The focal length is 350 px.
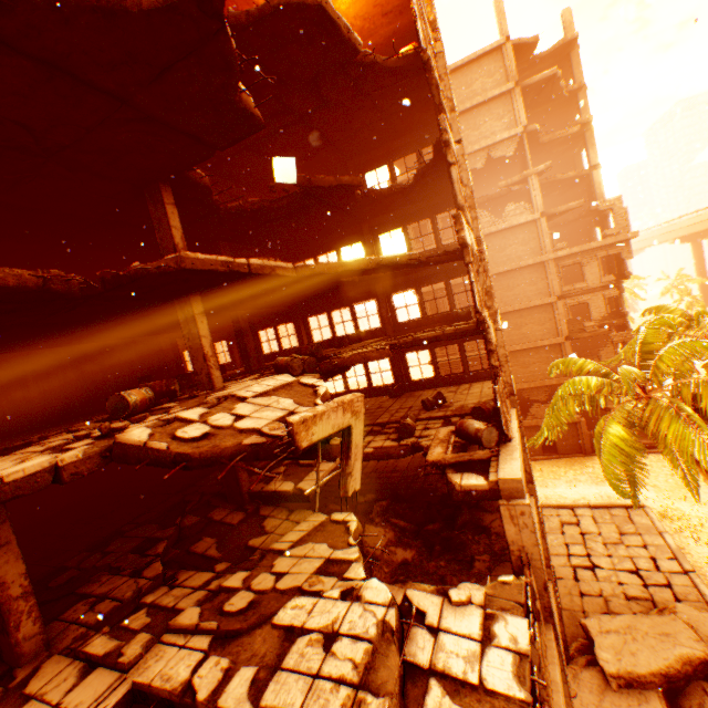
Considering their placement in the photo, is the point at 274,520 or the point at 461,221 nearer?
the point at 461,221

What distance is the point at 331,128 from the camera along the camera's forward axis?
14.1 meters

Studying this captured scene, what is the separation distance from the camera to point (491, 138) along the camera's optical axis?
1032 inches

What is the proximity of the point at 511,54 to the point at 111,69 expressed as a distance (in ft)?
97.4

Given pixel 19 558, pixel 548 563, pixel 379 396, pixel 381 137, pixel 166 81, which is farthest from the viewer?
pixel 379 396

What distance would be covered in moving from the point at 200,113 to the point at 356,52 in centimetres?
525

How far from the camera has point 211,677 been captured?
446cm

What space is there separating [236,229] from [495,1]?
1065 inches

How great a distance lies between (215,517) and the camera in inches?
372

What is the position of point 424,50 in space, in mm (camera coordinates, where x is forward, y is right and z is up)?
(7918, 1571, 6792)

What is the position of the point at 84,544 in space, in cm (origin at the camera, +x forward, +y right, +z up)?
(905, -688, -488)

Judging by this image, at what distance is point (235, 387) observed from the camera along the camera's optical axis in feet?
27.6

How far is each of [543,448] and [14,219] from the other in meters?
34.3

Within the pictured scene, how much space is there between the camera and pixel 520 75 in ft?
96.0

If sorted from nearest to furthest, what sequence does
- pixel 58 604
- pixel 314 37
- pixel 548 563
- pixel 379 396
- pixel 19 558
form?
1. pixel 19 558
2. pixel 58 604
3. pixel 314 37
4. pixel 548 563
5. pixel 379 396

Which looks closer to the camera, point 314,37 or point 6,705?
point 6,705

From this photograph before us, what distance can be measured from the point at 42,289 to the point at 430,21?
41.5ft

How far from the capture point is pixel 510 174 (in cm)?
3403

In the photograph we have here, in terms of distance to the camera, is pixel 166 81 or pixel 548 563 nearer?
pixel 166 81

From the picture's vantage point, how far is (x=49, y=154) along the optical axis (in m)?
7.35

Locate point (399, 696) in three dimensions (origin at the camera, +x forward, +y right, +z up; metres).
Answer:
(3.90, 0.51, -3.78)

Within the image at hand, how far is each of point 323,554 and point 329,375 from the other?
5633 mm

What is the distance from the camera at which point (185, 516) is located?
9.57 m
